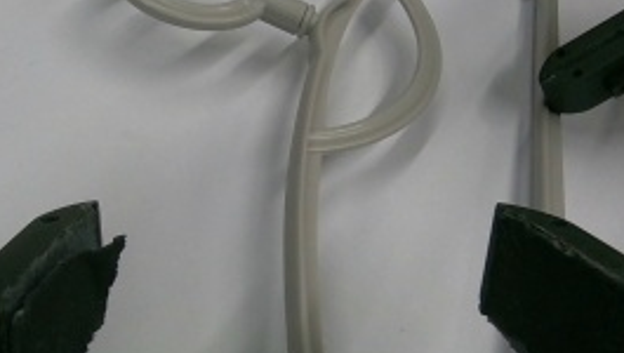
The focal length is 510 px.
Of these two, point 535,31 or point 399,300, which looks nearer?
point 399,300

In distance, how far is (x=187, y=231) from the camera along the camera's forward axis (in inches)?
6.66

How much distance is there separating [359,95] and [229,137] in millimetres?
62

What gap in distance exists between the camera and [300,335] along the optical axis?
155 mm

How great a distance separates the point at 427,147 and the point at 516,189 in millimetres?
38

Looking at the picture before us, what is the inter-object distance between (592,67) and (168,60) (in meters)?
0.164

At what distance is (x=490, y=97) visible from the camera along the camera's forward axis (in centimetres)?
24.1

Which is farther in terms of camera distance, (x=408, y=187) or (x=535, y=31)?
(x=535, y=31)

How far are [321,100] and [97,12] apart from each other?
10.8cm

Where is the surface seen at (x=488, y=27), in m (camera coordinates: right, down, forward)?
(0.087, -0.075, 0.272)

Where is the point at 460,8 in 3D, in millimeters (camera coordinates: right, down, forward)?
(75, -86, 277)

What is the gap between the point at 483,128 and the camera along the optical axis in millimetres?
229

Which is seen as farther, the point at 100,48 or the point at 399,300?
the point at 100,48

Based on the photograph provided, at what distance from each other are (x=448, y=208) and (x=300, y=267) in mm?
64

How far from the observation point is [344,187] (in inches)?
7.66

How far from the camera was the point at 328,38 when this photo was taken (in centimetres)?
23.8

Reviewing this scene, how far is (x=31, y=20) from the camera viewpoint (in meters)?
0.212

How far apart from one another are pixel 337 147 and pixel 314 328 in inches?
2.96

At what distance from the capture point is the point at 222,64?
219 millimetres

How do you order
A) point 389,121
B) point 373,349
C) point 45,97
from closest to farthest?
point 373,349 → point 45,97 → point 389,121

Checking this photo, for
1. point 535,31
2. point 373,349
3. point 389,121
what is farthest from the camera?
point 535,31

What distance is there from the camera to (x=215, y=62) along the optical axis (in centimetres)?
21.9

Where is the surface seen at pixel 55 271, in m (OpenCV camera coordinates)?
(-0.039, 0.014, 0.073)
